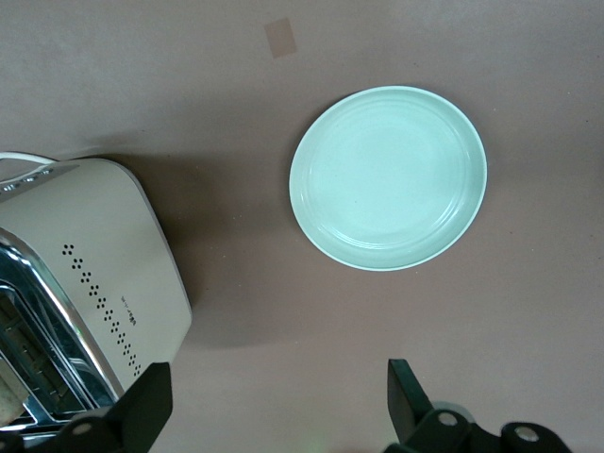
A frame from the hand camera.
**Question:** After the wrist spins the camera 360 degrees about its viewing axis, where does the toaster appear, right or left? Format: JSON
**Answer:** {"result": "left"}

**Question:** Placing a thin print of this photo face down on a lightbox and looking down through the paper, which side would the toaster appear on: left or right? Format: JSON
**Answer:** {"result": "right"}

